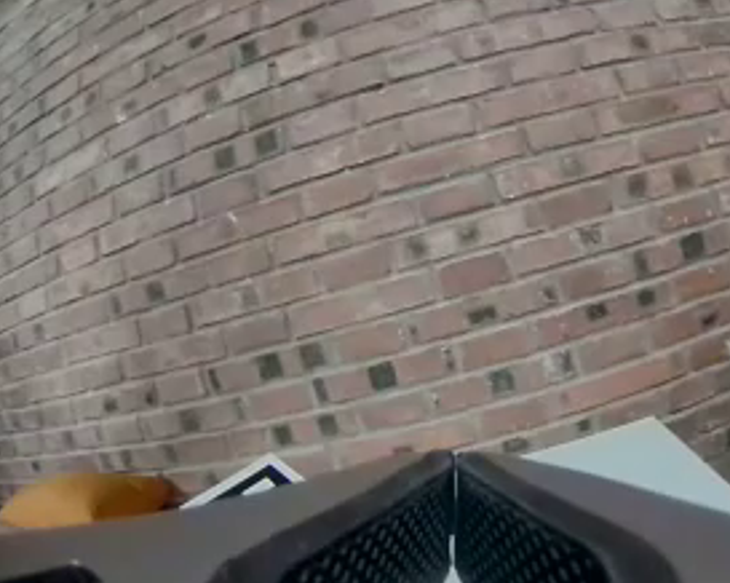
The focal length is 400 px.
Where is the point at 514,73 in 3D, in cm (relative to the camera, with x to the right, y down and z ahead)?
(22.6, -34.4, 55.0)

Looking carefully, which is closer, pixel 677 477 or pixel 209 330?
pixel 677 477

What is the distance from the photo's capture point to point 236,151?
66.4 cm

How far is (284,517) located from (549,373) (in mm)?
587

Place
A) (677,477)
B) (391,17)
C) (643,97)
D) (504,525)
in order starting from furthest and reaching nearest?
(391,17)
(643,97)
(677,477)
(504,525)

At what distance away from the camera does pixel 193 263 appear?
697mm

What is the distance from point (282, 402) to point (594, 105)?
70.5cm

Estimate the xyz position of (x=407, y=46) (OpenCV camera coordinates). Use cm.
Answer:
(5.7, -39.5, 58.5)

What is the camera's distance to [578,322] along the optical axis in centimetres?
56.0

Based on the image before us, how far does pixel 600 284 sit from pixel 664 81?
364 millimetres

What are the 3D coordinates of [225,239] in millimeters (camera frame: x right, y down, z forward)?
(-235, -85, 679)

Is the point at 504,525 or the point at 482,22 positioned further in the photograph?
the point at 482,22

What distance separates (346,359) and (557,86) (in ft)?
1.807

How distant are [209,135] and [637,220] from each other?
0.728 metres

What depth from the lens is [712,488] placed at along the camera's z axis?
31.0 centimetres

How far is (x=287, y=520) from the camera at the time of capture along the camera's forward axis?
77 mm

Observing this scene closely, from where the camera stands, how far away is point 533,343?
579 millimetres

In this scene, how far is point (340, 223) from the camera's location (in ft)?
2.072

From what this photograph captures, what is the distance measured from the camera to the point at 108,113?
72.5 centimetres

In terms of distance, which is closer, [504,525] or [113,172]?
[504,525]

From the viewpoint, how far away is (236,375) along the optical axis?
0.695 m

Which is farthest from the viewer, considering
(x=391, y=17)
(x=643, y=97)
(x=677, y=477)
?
(x=391, y=17)

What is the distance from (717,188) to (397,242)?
21.30 inches
